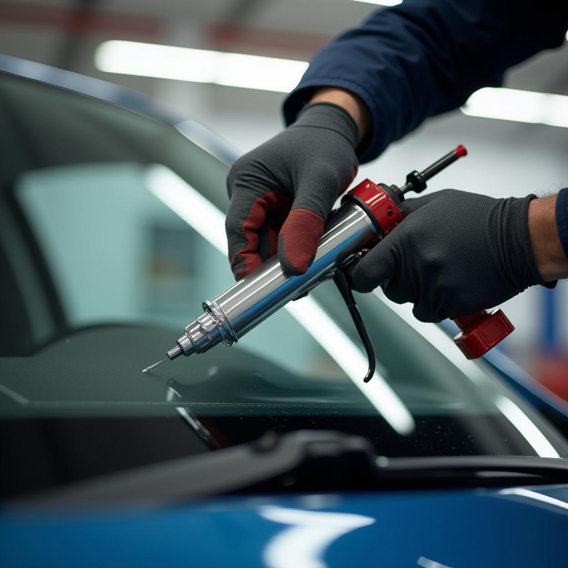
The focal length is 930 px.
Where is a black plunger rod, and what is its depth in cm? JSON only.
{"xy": [437, 166], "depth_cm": 69.4}
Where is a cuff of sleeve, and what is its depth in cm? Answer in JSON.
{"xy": [354, 87], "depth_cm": 76.4}
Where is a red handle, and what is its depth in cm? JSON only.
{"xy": [470, 325], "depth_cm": 66.8}
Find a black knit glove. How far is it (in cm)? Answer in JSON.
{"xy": [452, 255], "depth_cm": 64.7}
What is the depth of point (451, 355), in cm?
78.8
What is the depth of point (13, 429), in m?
0.520
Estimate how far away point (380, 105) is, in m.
0.777
